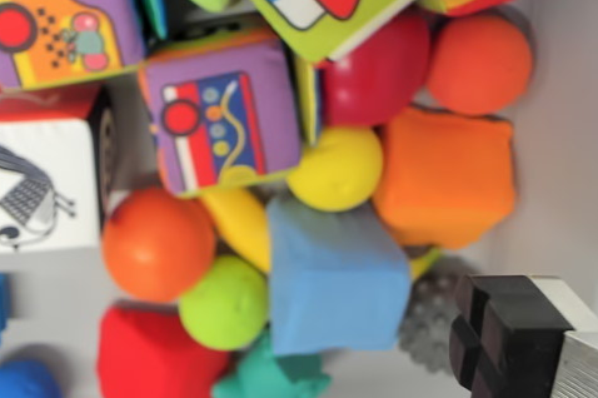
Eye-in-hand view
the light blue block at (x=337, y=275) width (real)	8.3 cm.
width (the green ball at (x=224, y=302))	6.0 cm.
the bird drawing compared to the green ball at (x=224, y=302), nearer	The bird drawing.
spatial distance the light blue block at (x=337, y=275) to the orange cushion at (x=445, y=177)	9.9 cm.
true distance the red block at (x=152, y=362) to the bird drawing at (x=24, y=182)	16.4 cm.
